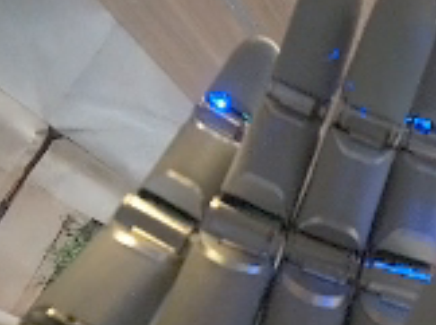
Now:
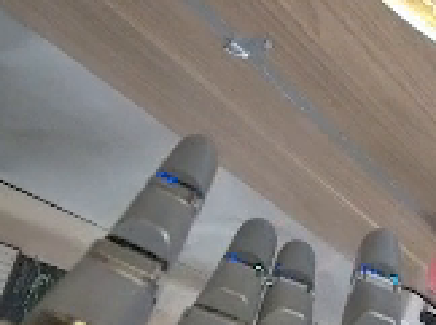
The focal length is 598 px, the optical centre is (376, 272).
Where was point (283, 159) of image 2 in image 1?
[209, 61]
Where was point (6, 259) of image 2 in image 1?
out of view
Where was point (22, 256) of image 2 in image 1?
out of view
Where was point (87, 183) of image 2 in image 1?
out of view
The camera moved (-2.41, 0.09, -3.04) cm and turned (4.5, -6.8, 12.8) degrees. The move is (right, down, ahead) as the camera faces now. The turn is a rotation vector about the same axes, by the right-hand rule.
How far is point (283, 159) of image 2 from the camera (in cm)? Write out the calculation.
In image 1: (209, 61)
Lens distortion: small, but non-square pixels can throw off triangulation
Estimated depth ≈ 62.3 cm
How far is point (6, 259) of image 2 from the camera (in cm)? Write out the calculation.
In image 1: out of view, so can't triangulate
Estimated depth ≈ 58.1 cm
